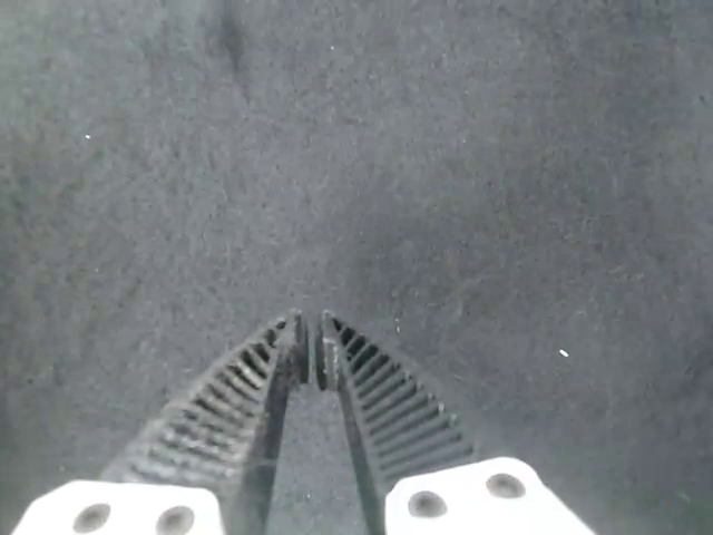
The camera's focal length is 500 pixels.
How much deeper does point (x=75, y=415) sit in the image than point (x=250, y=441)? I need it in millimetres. 66 millimetres
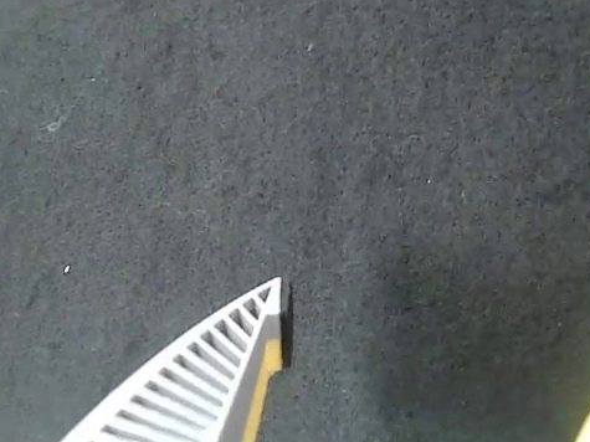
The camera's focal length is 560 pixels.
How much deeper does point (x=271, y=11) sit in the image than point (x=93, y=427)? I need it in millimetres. 86 millimetres
